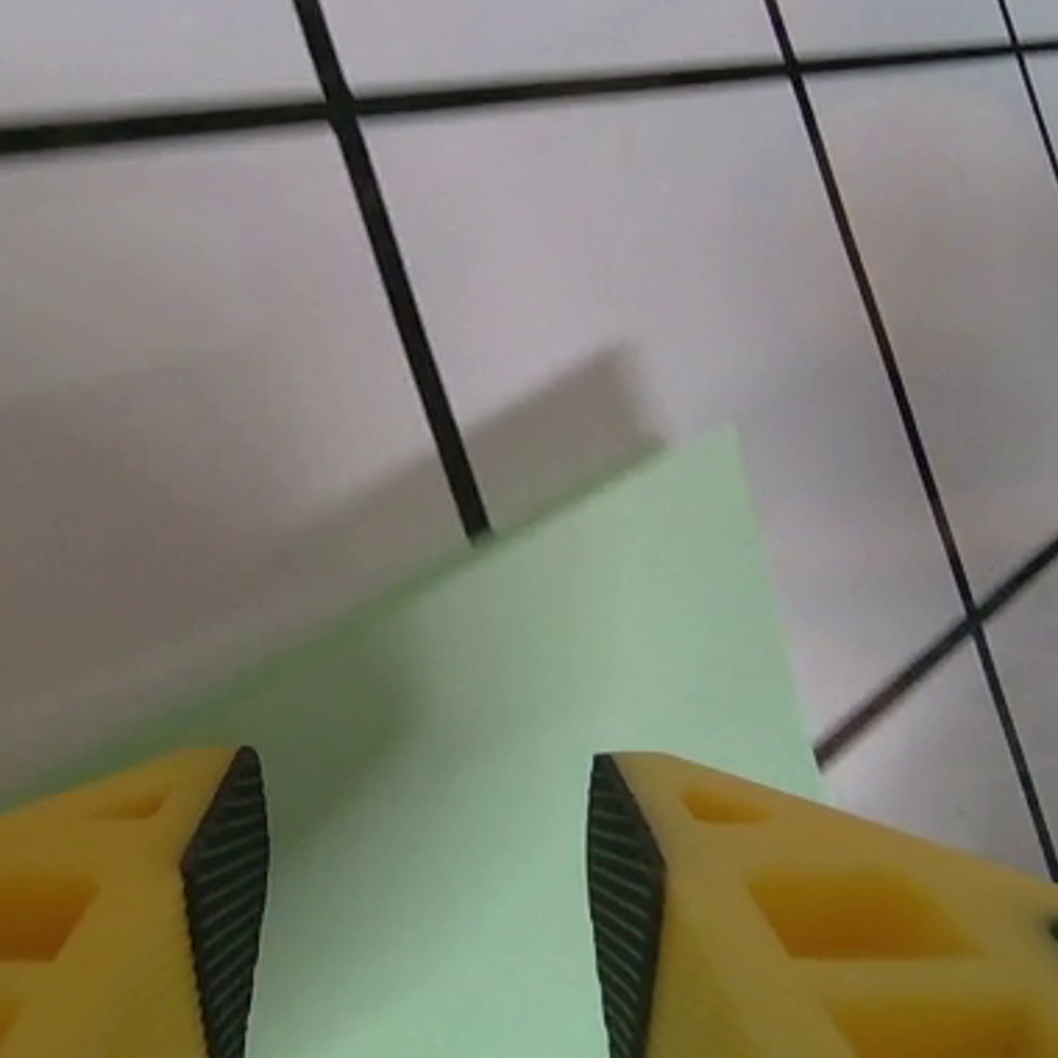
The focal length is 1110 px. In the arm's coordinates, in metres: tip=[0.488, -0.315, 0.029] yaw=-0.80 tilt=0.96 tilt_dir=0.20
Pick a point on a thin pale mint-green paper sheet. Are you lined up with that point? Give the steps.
Thin pale mint-green paper sheet: at (430, 733)
Going straight down, the gripper lands at: (315, 792)
Offset right in the picture: about 0.014 m
Offset up in the picture: about 0.006 m
Picture right, in the arm's axes = (cos(yaw), sin(yaw)) = (cos(-0.80), sin(-0.80)) = (0.697, -0.717)
Picture up, in the arm's axes = (-sin(yaw), cos(yaw)) = (0.717, 0.697)
Move = offset right * picture right + offset up * picture up = 0.014 * (0.697, -0.717) + 0.006 * (0.717, 0.697) = (0.014, -0.006) m
Target = tip + move = (0.488, -0.315) + (0.014, -0.006) = (0.502, -0.321) m
Length of the move = sqrt(0.014^2 + (-0.006)^2) = 0.015 m
Lined up (within 0.02 m)? 0.015 < 0.02, so yes
